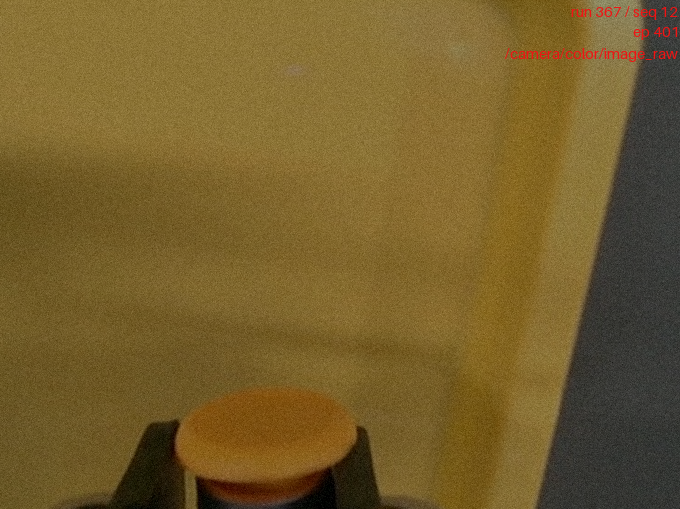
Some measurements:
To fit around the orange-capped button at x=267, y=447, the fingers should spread 36 mm.
